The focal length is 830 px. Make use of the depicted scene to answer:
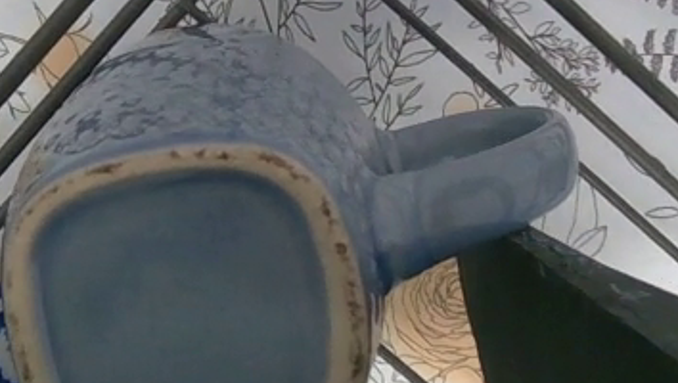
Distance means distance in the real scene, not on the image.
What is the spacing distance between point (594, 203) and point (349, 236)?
0.449ft

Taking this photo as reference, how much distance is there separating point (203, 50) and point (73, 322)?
50 millimetres

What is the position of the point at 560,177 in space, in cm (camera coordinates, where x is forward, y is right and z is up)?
(12.1, 3.0, 0.2)

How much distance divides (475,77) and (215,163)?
0.128m

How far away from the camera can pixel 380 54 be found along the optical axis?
0.207 meters

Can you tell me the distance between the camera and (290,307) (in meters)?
0.099

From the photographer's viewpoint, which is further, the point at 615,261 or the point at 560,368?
the point at 615,261

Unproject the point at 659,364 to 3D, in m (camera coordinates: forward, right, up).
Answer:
(0.087, 0.031, -0.017)

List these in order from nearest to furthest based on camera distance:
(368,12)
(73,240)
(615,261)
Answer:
(73,240) < (368,12) < (615,261)

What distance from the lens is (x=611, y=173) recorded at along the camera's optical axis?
0.219 m

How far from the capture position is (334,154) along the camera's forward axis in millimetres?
107

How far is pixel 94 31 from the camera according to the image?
0.196 metres

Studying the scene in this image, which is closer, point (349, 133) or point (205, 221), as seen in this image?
point (205, 221)

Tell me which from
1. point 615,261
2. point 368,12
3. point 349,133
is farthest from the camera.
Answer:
point 615,261

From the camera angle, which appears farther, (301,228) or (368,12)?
(368,12)

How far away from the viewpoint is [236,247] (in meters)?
0.097

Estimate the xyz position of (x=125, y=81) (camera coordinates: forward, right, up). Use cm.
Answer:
(11.7, -3.1, 1.6)

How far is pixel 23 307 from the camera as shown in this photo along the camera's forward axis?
95 millimetres

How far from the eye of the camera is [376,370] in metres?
0.222

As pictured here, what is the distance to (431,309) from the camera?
22.0 cm

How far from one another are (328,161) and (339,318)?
0.019m
